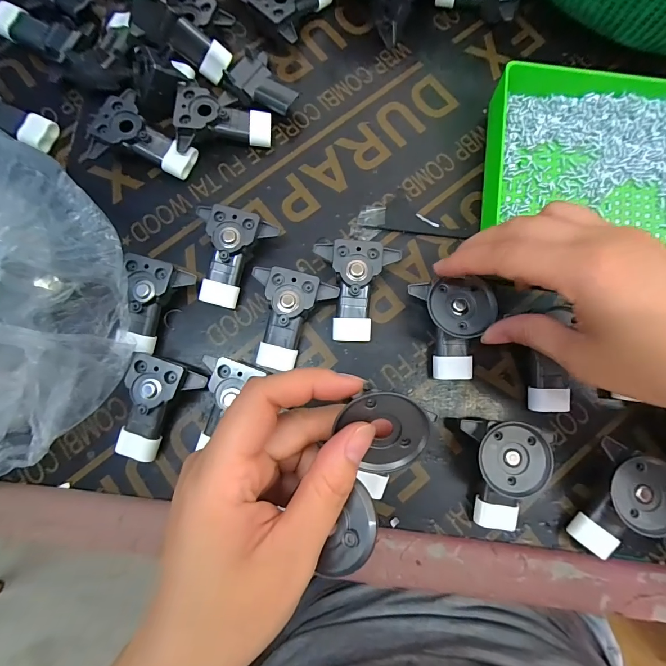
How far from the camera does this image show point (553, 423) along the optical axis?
0.243 metres

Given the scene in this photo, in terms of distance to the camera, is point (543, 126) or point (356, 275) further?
point (543, 126)

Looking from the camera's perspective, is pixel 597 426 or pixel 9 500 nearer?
pixel 597 426

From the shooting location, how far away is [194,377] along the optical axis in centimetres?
23.2

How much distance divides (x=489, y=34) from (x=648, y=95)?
129 millimetres

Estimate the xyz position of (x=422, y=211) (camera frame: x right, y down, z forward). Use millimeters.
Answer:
(67, -90, 268)

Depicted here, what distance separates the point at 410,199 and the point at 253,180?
0.120m

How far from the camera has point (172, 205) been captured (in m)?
0.269

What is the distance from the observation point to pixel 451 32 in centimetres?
29.6

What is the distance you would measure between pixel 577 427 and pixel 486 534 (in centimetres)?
9.4

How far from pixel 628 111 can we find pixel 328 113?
21.6 cm

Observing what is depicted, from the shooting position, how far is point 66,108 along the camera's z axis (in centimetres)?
28.6

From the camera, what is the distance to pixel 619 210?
256mm

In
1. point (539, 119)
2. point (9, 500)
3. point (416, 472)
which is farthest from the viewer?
point (9, 500)

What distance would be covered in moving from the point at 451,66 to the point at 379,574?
0.374 metres

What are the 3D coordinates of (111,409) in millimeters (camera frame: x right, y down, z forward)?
(-149, 51, 241)

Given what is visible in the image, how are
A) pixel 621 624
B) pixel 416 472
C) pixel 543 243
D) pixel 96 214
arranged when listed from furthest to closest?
pixel 621 624 → pixel 416 472 → pixel 96 214 → pixel 543 243

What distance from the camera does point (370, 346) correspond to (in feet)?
0.824

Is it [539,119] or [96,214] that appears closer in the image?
[96,214]

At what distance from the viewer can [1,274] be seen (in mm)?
189

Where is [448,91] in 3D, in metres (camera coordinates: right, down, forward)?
(0.092, -0.192, 0.286)

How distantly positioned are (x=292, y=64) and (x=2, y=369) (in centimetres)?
29.9

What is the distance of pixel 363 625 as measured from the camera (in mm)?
266
